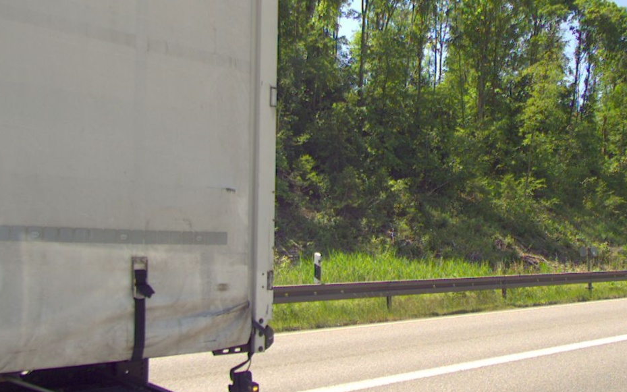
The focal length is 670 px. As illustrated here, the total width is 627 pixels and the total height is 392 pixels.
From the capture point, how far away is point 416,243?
34.7 metres

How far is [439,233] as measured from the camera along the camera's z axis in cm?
3972

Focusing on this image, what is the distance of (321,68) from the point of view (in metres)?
3.33

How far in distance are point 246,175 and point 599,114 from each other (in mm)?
53651

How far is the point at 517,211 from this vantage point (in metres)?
46.5

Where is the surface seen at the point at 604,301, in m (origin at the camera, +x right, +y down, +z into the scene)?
(7.35, 2.56, 16.50)

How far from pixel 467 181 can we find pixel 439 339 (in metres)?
38.4

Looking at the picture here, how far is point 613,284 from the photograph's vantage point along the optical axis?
20048 mm

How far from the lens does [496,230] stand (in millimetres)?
44063

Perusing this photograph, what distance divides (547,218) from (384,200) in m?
21.9

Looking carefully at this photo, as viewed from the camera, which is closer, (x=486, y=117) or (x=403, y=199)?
(x=403, y=199)

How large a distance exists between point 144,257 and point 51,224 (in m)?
23.2

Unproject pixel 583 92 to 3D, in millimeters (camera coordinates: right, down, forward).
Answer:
(30574, -11244, 75298)

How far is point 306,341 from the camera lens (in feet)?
32.8

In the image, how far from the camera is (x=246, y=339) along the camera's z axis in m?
10.2

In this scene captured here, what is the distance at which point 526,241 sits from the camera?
43.0 metres

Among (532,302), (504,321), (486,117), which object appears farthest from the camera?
(486,117)

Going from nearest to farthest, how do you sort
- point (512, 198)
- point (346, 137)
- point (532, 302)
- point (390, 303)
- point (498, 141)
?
point (390, 303), point (532, 302), point (346, 137), point (512, 198), point (498, 141)

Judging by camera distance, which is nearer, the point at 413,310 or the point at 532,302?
the point at 413,310

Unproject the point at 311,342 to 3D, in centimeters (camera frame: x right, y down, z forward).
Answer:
(-2, 209, 985)

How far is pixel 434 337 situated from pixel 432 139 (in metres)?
43.0

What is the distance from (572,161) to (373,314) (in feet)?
187

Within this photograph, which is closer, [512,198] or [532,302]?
[532,302]
